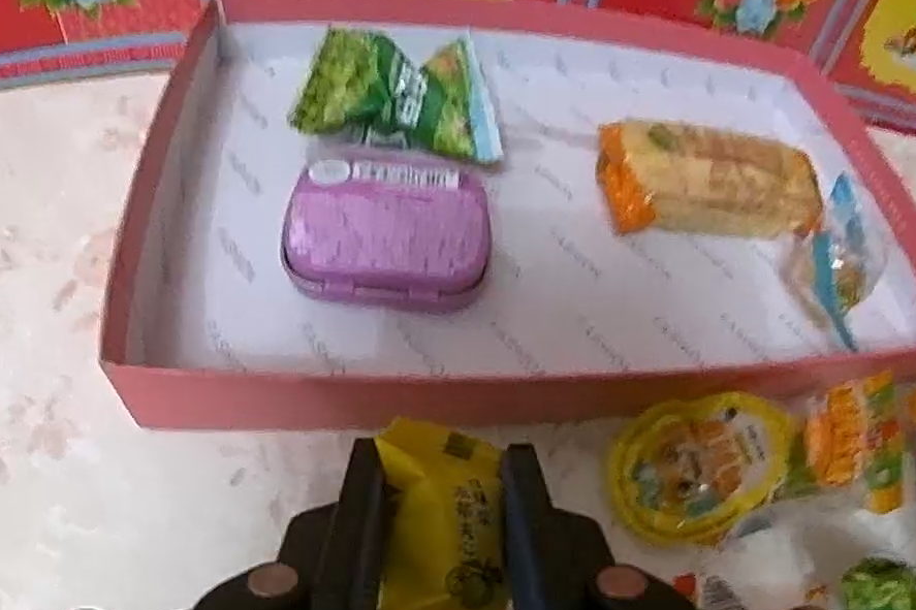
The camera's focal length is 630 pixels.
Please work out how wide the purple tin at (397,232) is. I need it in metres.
I'd put it at 0.058 metres.

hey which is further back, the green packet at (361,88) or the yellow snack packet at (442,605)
The green packet lies farther out.

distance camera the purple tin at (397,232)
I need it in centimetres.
Around 17.5 centimetres.

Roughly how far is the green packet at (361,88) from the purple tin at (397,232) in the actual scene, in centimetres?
Straight line: 5.9 centimetres.

